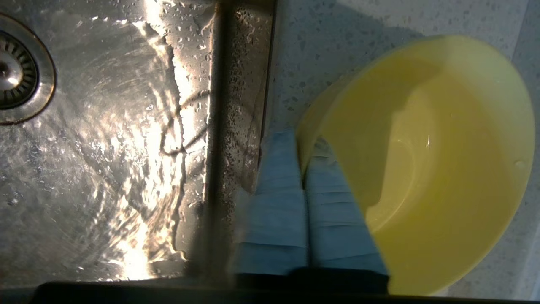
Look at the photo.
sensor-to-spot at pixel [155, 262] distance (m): 0.369
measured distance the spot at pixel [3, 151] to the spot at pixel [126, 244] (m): 0.176
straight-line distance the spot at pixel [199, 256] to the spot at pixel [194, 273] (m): 0.026
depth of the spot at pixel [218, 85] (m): 0.355
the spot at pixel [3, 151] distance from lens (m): 0.310
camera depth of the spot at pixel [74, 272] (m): 0.344
